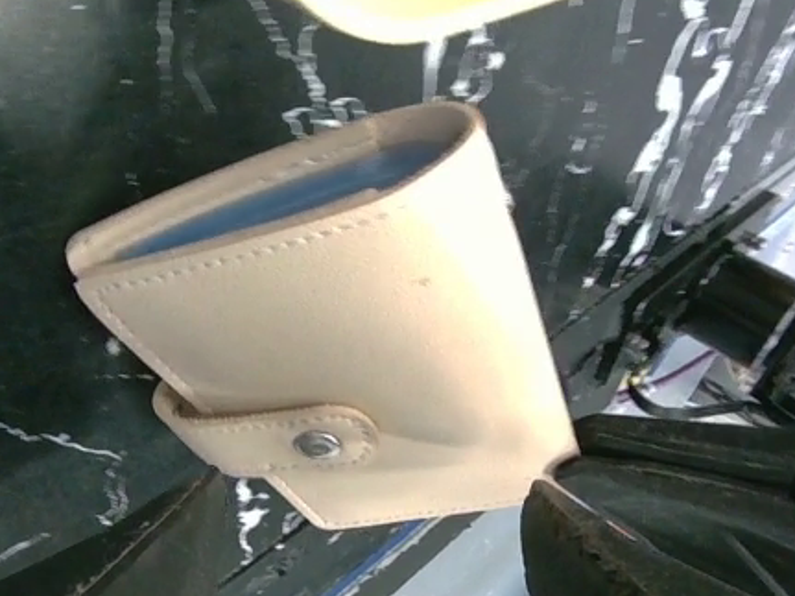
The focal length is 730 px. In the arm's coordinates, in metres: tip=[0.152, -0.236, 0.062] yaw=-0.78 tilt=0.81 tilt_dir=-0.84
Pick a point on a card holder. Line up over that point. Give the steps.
Card holder: at (327, 303)
Where the gripper would land: (348, 465)
Offset right in the image ≈ 0.002 m
Offset up in the image ≈ 0.045 m
Image right, in the arm's axes = (cos(yaw), sin(yaw)) = (cos(-0.78), sin(-0.78)) = (0.711, -0.703)
Image up, in the arm's axes = (-sin(yaw), cos(yaw)) = (0.703, 0.711)
Move = offset right × image right + offset up × image up = 0.002 × (0.711, -0.703) + 0.045 × (0.703, 0.711) = (0.033, 0.031) m
Goal = tip + move = (0.152, -0.236) + (0.033, 0.031) = (0.185, -0.205) m
Distance to move = √(0.033² + 0.031²) = 0.045 m
Lined up to begin with (within 0.02 m)? 0.045 ≥ 0.02, so no
